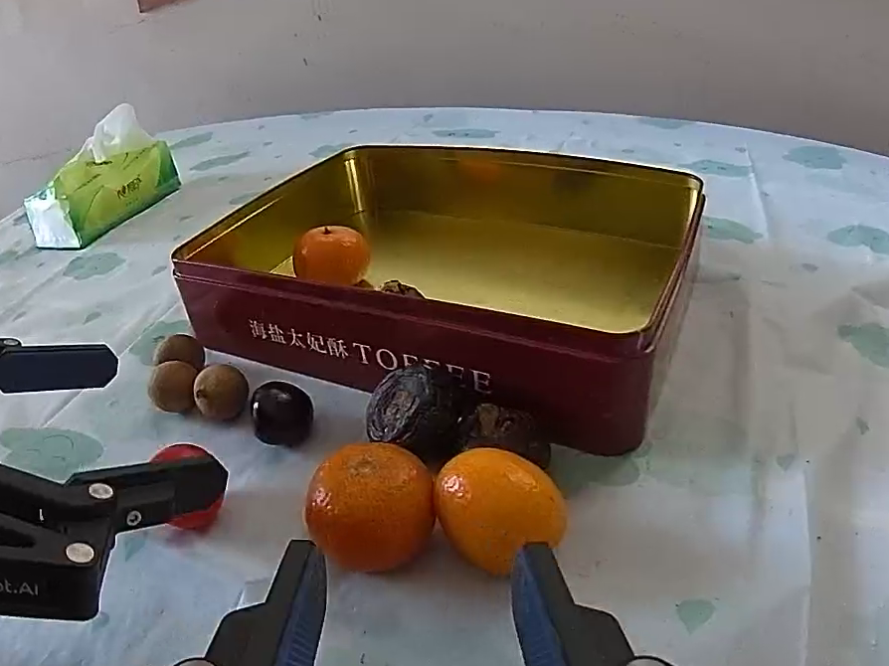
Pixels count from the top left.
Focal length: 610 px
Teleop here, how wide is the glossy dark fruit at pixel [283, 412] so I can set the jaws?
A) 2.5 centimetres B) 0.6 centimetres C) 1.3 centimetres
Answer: A
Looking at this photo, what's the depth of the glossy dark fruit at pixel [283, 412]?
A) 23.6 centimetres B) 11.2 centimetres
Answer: A
